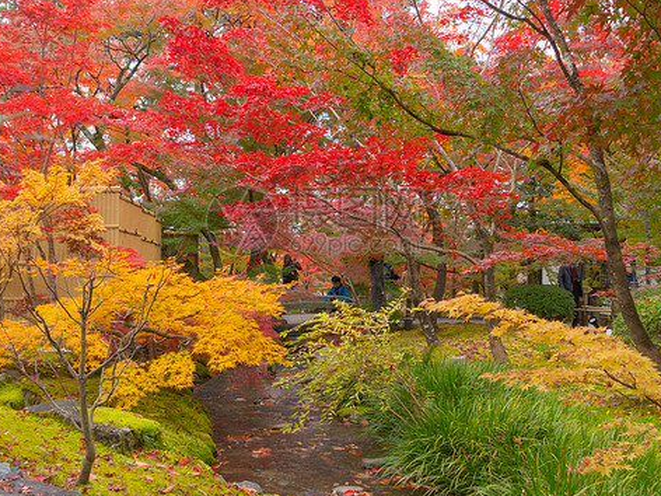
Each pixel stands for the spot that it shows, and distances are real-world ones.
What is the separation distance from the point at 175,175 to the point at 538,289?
9421mm

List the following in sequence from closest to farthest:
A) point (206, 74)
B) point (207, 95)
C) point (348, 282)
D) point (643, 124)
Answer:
point (643, 124), point (206, 74), point (207, 95), point (348, 282)

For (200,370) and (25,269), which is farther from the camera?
(200,370)

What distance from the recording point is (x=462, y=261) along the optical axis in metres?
9.86

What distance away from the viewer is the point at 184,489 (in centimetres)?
518

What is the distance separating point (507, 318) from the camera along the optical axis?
4154mm

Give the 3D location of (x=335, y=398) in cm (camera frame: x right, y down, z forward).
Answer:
(7, 226, 900)

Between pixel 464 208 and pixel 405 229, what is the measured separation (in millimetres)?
1289

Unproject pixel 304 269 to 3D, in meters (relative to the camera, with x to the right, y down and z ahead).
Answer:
(-0.85, 0.69, 19.13)

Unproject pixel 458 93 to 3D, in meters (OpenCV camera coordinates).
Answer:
(1.18, -1.44, 5.43)

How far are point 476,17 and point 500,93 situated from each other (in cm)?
442

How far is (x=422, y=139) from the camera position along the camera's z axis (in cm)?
777

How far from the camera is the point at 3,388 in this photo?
7108 millimetres

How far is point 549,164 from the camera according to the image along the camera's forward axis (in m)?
4.94

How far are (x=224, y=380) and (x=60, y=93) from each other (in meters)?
6.75

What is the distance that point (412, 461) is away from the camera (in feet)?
21.2

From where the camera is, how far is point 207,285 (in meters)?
7.30

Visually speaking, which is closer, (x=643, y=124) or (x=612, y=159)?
(x=643, y=124)

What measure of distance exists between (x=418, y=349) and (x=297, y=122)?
4.31 metres

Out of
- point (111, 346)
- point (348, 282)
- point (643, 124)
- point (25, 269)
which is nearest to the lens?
point (643, 124)

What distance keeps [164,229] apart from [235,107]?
5.58 m

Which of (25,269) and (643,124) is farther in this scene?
(25,269)

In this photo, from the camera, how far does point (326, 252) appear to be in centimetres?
1242
